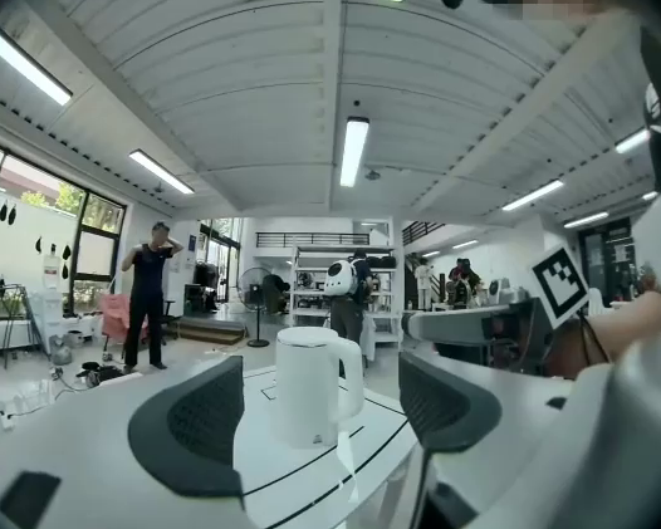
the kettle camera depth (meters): 0.3
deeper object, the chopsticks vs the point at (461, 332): Chopsticks not visible.
